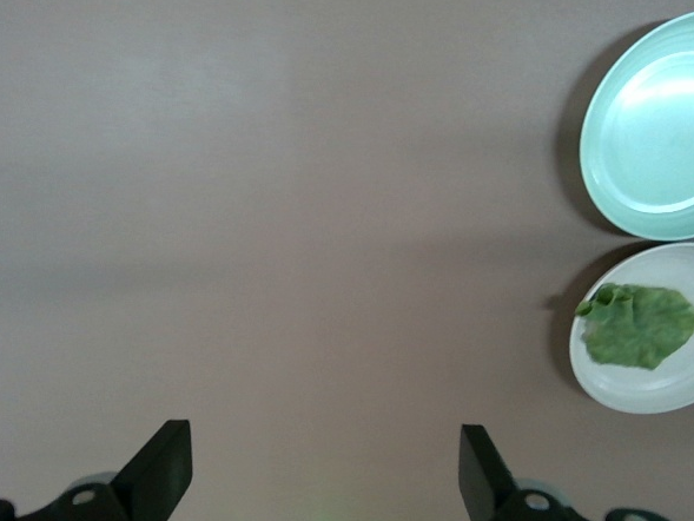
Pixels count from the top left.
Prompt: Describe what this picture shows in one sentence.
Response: A gripper's two black fingers reach in over a plain greyish surface, with an empty mint-green plate and a white plate holding a green leaf at the right edge.

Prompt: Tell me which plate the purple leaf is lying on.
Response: The leaf is green, not purple, and it's on the white plate.

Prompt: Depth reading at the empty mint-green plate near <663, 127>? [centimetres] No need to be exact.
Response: 42 centimetres

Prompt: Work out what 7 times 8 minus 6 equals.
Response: 7 times 8 minus 6 equals 50.

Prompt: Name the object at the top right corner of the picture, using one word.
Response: Plate

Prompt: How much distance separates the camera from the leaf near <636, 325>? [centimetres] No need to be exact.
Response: 47 centimetres

